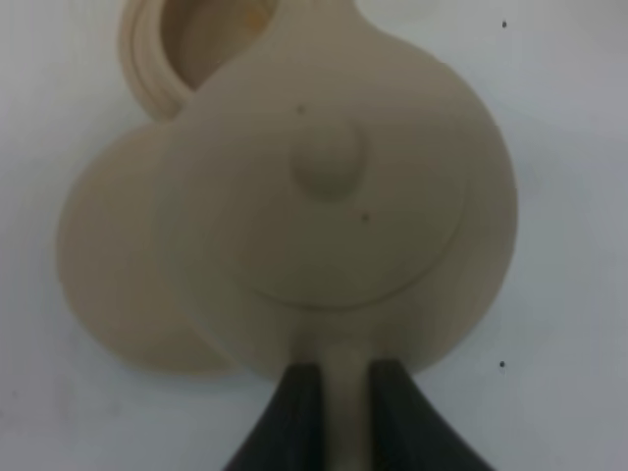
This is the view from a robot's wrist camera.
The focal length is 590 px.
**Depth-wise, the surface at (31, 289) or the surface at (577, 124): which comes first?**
the surface at (31, 289)

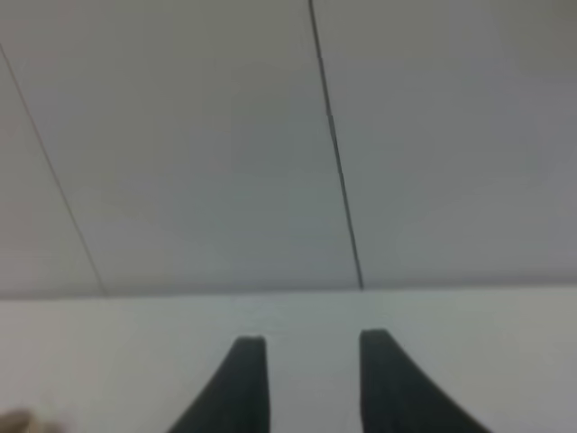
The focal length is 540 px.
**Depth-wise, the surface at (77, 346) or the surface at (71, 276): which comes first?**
the surface at (77, 346)

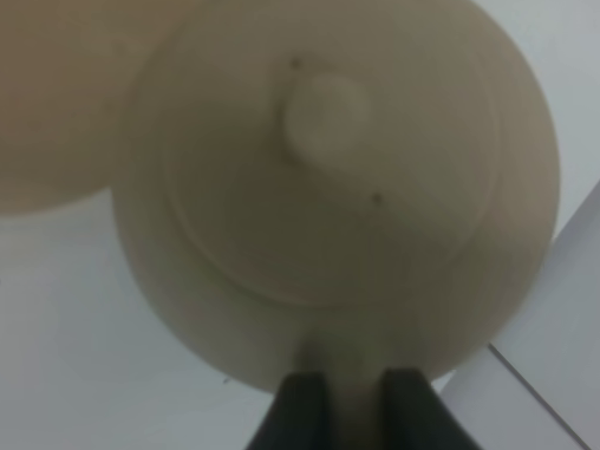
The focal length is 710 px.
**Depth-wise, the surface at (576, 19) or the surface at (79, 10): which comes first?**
the surface at (79, 10)

